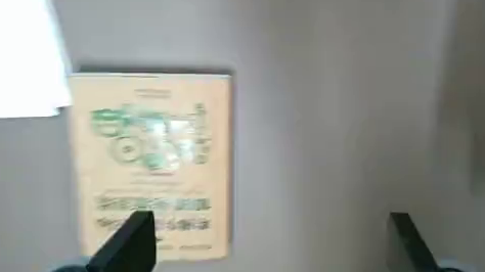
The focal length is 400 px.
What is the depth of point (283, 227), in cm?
51.4
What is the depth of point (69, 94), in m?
0.433
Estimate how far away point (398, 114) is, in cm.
49.1
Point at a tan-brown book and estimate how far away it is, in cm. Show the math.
Location: (151, 166)
Endpoints: (75, 166), (231, 166)
Span in pixels = 231 - 75 = 156 px
Real span ≈ 17.7 cm
Distance = focal length * real span / span in pixels = 400 * 17.7 / 156 = 45.4 cm
